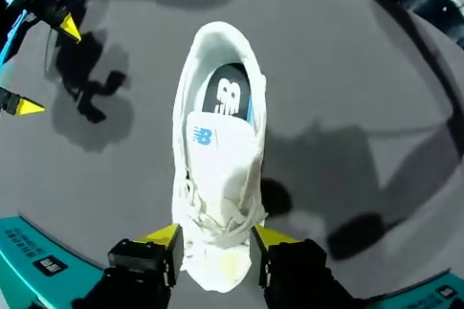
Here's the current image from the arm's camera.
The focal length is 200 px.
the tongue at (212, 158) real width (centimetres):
5.4
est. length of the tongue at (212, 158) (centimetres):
9.9
